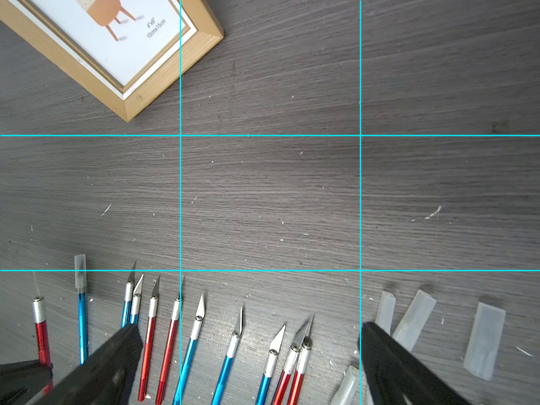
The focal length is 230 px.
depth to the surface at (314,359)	19.2cm
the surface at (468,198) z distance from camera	16.0cm
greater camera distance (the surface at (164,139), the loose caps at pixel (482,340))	the surface at (164,139)
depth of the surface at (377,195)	17.8cm
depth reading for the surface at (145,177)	26.3cm
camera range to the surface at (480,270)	15.7cm
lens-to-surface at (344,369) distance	18.4cm
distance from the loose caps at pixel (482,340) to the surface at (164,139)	31.2cm
